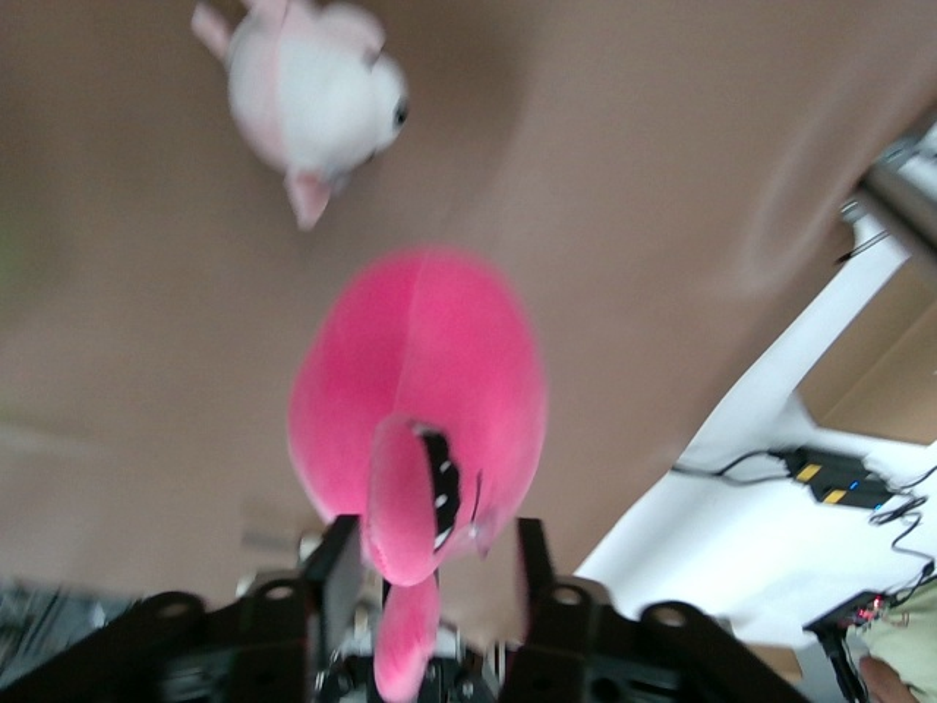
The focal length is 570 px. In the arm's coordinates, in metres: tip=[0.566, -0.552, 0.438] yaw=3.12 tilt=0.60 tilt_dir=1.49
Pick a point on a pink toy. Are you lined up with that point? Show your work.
Pink toy: at (417, 406)
Where the gripper would land if lowered straight down: (444, 478)
Offset right in the picture ≈ -0.013 m
Offset up in the picture ≈ 0.002 m
Picture right, in the arm's axes = (cos(yaw), sin(yaw)) = (cos(3.12), sin(3.12)) = (-1.000, 0.022)
Picture up, in the arm's axes = (-sin(yaw), cos(yaw)) = (-0.022, -1.000)
Move = offset right × picture right + offset up × picture up = -0.013 × (-1.000, 0.022) + 0.002 × (-0.022, -1.000) = (0.013, -0.002) m
Goal = tip + move = (0.566, -0.552) + (0.013, -0.002) = (0.579, -0.554) m
Length of the move = √(0.013² + (-0.002)²) = 0.013 m
Lined up (within 0.02 m)? 0.013 < 0.02, so yes
